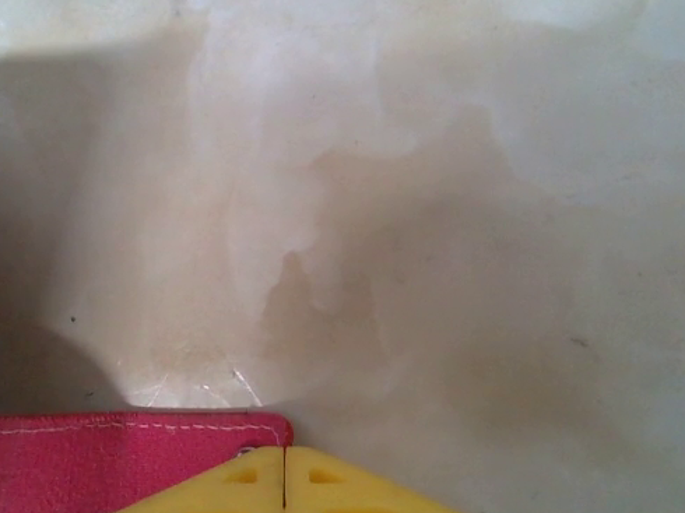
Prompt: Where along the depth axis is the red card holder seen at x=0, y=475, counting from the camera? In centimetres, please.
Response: As far as I can tell, the red card holder seen at x=0, y=475 is 10.6 cm from the camera.

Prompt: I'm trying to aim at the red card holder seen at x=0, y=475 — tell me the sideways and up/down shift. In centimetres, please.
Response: You point straight at the red card holder seen at x=0, y=475 after moving 5.5 cm left and 1.0 cm down.

